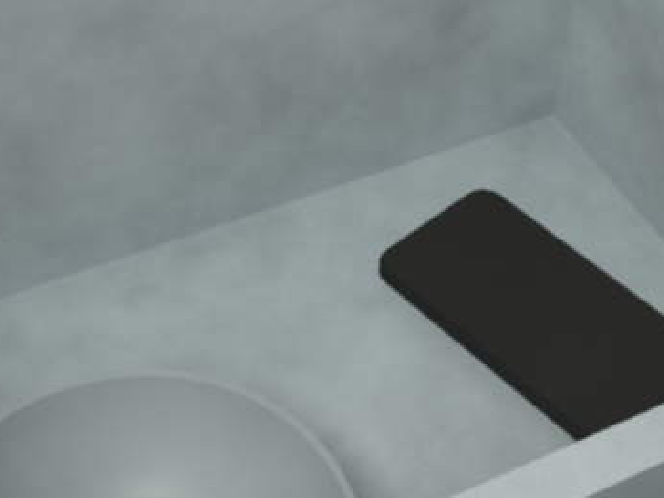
As the crow flies, the phone at (544, 315) to point (250, 302) is one hundred twenty-seven millimetres.
As the crow flies, point (243, 292) to point (46, 495) is one hundred thirty millimetres.
The distance between the lens and the phone at (544, 315) is five hundred seventy-three millimetres.
From the lens, point (83, 298) is about five hundred eighty-four millimetres away.
Point (243, 292) lies at roughly five hundred eighty-eight millimetres from the camera.
The segment joining point (415, 355) and point (609, 476) has a length of two hundred ninety-three millimetres.
